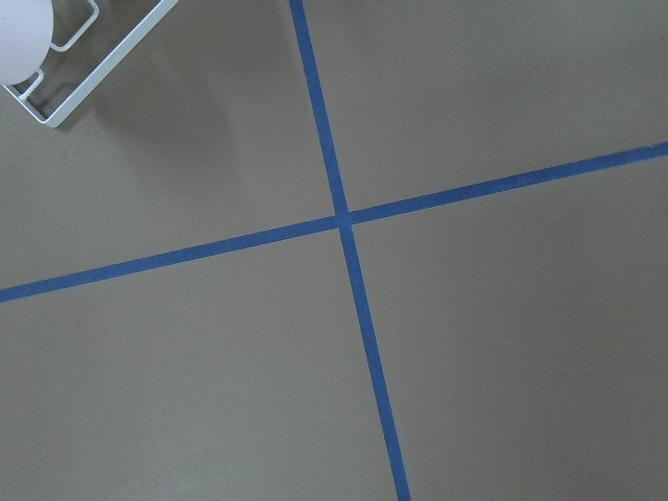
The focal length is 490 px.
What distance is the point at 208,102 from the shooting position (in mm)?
371

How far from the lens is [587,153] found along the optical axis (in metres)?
0.360

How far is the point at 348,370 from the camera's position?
14.60 inches

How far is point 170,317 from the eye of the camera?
0.376m

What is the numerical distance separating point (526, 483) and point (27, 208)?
1.442 feet

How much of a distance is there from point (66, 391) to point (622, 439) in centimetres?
42.9

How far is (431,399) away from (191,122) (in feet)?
0.917

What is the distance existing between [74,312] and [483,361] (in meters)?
0.318

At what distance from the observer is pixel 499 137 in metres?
0.363

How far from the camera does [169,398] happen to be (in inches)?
14.86

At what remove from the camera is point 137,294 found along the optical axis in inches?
14.83

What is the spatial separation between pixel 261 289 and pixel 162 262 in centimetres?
8.0

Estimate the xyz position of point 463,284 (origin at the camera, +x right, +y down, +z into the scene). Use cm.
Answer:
(9.7, 2.3, 36.6)

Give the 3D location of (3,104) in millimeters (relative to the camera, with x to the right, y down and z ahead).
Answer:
(-259, -116, 378)

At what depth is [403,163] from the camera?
0.366m

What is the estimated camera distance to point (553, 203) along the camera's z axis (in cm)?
36.2

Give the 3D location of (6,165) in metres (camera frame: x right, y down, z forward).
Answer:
(-0.257, -0.069, 0.379)

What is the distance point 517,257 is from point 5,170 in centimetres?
40.1
